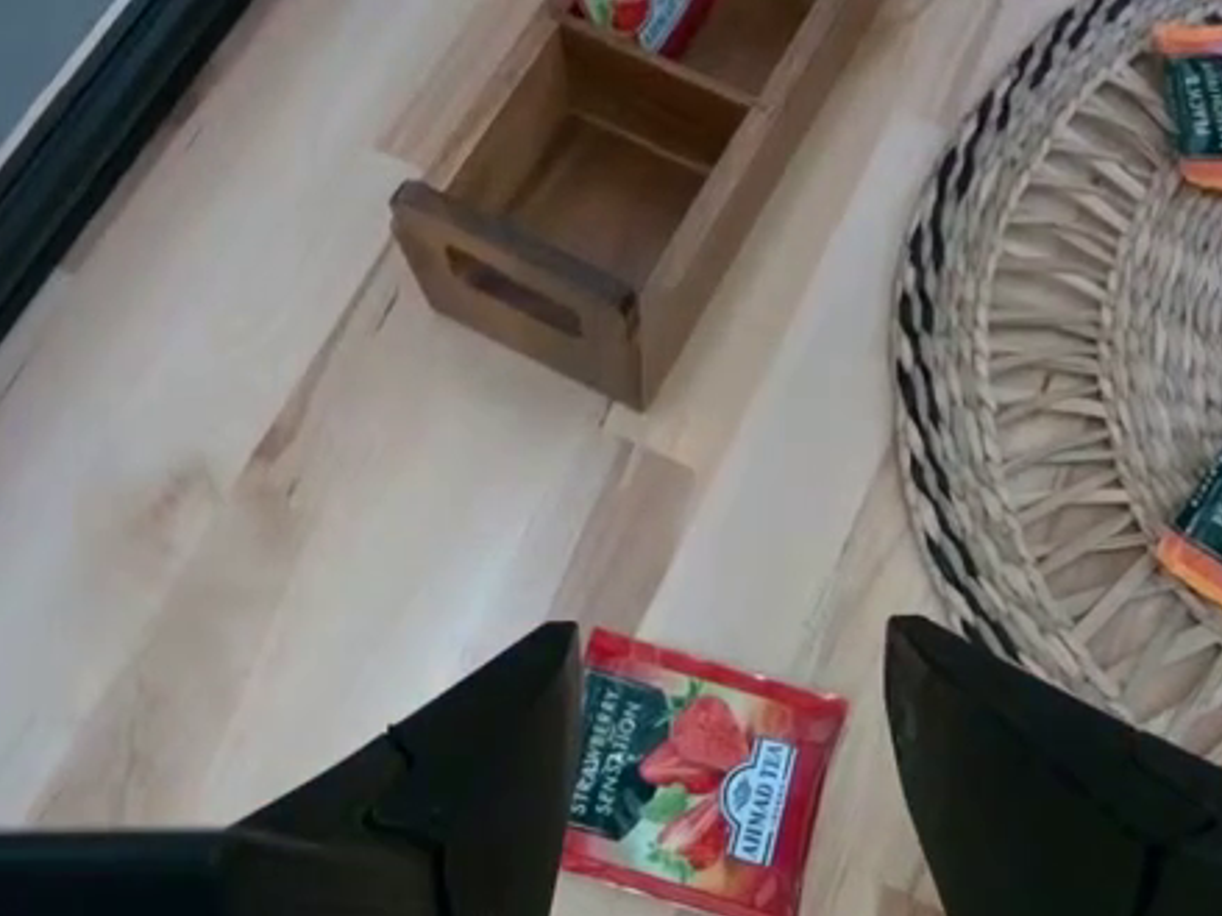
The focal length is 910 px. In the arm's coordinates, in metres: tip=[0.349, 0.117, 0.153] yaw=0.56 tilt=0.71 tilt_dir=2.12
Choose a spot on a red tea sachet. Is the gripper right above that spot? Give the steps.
Red tea sachet: at (705, 814)
Going straight down, the gripper lands at: (692, 770)
Error right in the image ~ 0.003 m
Error up in the image ~ -0.012 m
Image right, in the arm's axes = (cos(yaw), sin(yaw)) = (cos(0.56), sin(0.56)) = (0.847, 0.531)
Image up, in the arm's axes = (-sin(yaw), cos(yaw)) = (-0.531, 0.847)
Move = error right * image right + error up * image up = 0.003 * (0.847, 0.531) + (-0.012) * (-0.531, 0.847) = (0.009, -0.009) m
New position = tip + move = (0.349, 0.117) + (0.009, -0.009) = (0.358, 0.108) m
Length of the move = sqrt(0.009**2 + (-0.009)**2) = 0.013 m
Lined up (within 0.02 m)? 0.013 < 0.02, so yes
